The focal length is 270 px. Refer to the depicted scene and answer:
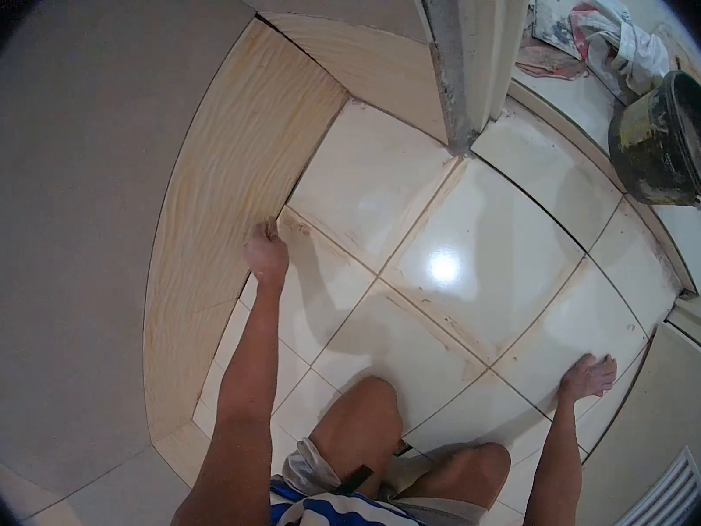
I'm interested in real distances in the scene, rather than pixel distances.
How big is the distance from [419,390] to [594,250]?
472 millimetres

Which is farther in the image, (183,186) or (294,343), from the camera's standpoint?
(294,343)

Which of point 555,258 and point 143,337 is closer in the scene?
point 555,258

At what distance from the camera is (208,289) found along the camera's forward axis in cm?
55.8

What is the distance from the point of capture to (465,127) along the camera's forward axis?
1.306 feet

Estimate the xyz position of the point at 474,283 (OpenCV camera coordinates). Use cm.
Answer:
(23.1, 3.7, 46.7)

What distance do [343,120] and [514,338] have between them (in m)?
0.552

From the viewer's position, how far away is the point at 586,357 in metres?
0.368

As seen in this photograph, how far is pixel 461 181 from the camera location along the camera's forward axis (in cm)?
44.8

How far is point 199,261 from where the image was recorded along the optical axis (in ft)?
1.549

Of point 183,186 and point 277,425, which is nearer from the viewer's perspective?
point 183,186

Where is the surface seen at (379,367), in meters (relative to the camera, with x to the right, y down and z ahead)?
(0.064, 0.232, 0.568)

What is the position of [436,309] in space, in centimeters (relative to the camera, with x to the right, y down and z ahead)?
(16.5, 9.0, 49.9)

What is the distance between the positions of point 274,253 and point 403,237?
0.784 feet

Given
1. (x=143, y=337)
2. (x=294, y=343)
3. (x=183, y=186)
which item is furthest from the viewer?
(x=294, y=343)

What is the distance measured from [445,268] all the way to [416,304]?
91 mm

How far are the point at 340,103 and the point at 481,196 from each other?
33.0 centimetres

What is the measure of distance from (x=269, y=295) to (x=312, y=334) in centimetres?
22.9

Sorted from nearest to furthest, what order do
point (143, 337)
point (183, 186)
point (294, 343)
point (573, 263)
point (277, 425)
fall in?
point (183, 186) → point (573, 263) → point (143, 337) → point (294, 343) → point (277, 425)

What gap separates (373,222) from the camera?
0.524 m

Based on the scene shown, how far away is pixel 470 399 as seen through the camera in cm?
48.3

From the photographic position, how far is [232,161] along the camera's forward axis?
15.16 inches

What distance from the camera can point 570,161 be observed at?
34.1 centimetres
